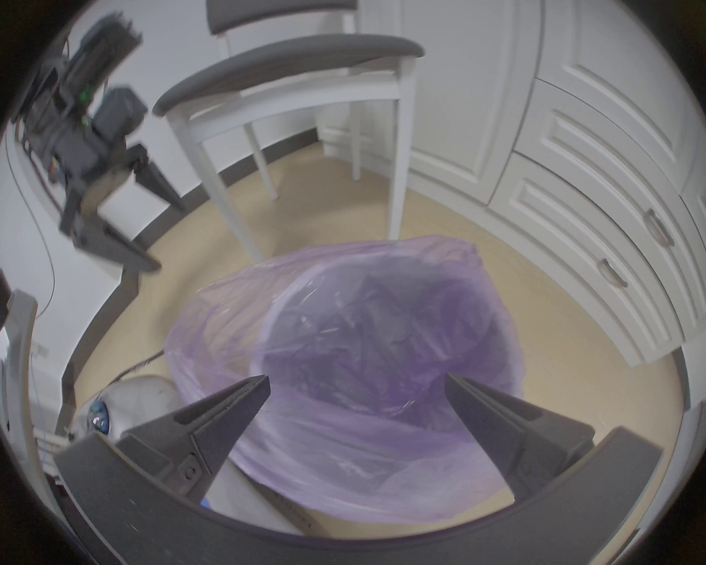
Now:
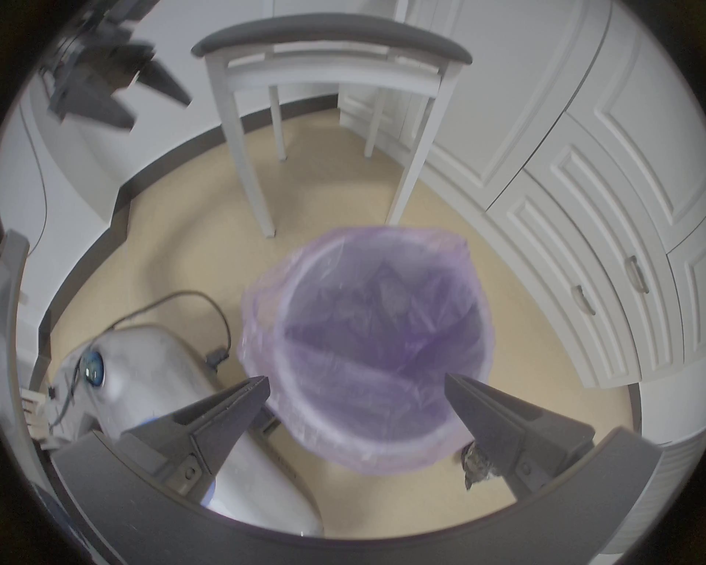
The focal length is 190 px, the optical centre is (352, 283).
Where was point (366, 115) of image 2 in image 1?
[346, 140]
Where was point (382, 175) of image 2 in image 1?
[376, 195]
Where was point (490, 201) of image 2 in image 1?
[489, 194]
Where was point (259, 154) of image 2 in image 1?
[253, 198]
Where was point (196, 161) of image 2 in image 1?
[196, 213]
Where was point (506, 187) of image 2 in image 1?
[501, 174]
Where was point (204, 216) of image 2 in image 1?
[207, 266]
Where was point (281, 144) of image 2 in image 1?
[270, 184]
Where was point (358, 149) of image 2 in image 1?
[347, 175]
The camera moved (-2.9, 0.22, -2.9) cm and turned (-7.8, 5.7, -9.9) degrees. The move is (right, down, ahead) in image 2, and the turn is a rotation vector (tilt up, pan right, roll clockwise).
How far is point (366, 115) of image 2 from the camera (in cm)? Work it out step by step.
Same point in image 1: (346, 140)
Lens distortion: too large to triangulate
Estimated depth ≈ 61.8 cm
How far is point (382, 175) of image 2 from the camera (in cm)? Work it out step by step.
Same point in image 1: (376, 195)
Lens distortion: too large to triangulate
Estimated depth ≈ 62.8 cm
